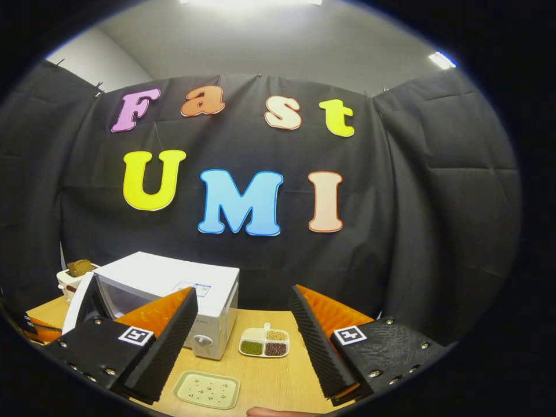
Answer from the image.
nearer item, the surface at (98, 294) vs the surface at (114, 233)	the surface at (98, 294)
Distance (the microwave seen at (174, 284), the surface at (114, 233))	22.8 inches
the microwave seen at (174, 284) z-depth	14.5 inches
the surface at (266, 299) depth	28.3 inches
measured depth of the surface at (318, 345)	2.8 inches
the surface at (304, 236) distance from viewpoint	29.5 inches
the surface at (151, 143) camera depth	26.1 inches
